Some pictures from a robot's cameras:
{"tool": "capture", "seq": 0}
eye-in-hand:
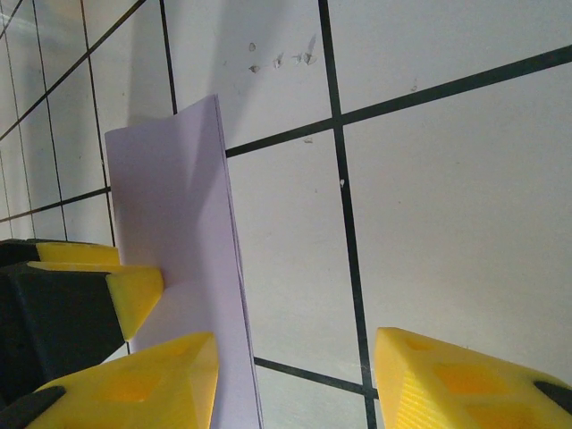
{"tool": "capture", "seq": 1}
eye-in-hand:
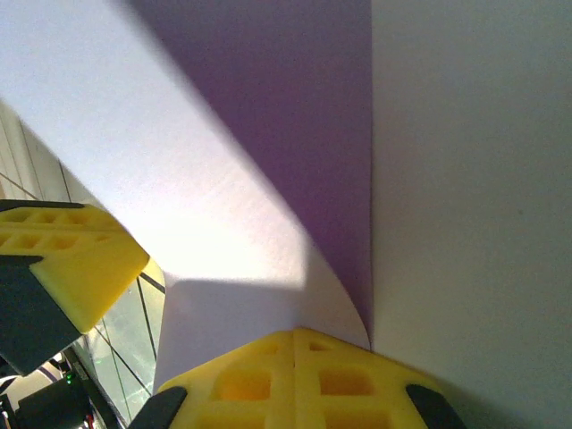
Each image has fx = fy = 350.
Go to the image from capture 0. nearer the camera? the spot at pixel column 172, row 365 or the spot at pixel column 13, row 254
The spot at pixel column 172, row 365.
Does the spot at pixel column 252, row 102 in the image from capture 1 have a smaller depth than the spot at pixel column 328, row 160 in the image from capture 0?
Yes.
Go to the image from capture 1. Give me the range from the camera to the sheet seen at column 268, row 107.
7.5 centimetres.
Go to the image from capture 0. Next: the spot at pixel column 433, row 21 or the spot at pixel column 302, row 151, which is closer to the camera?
The spot at pixel column 433, row 21.
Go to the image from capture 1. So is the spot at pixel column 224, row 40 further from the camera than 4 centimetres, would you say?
Yes.
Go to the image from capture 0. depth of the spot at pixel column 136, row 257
23.8 centimetres.
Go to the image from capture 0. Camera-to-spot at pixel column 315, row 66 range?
13.1 centimetres.
